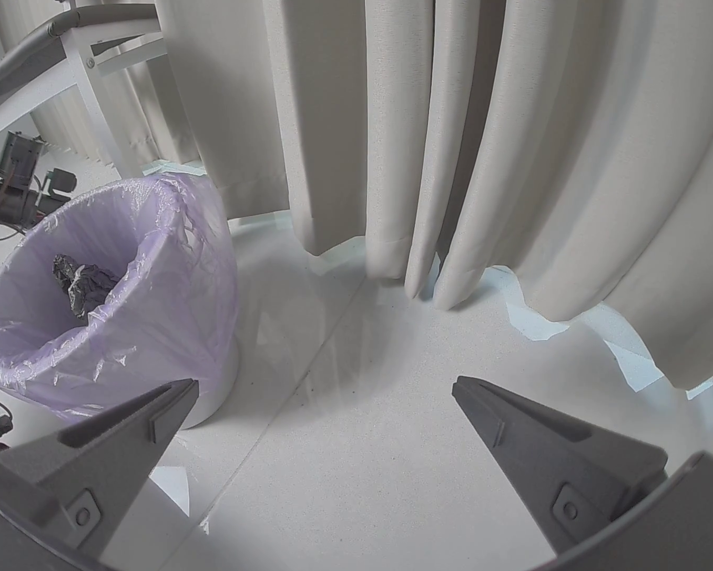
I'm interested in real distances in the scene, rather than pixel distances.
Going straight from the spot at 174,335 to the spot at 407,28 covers 0.280m.
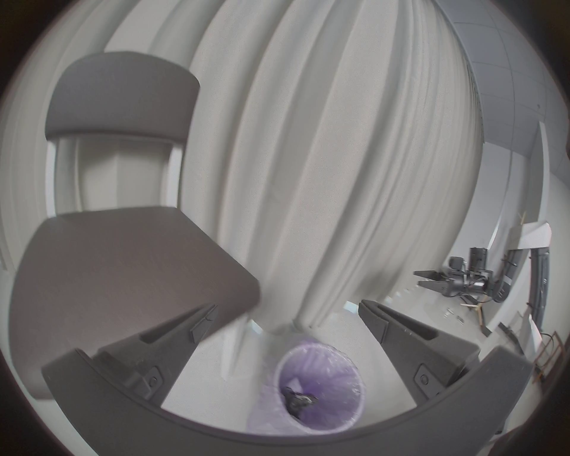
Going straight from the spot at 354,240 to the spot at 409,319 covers 0.440m.
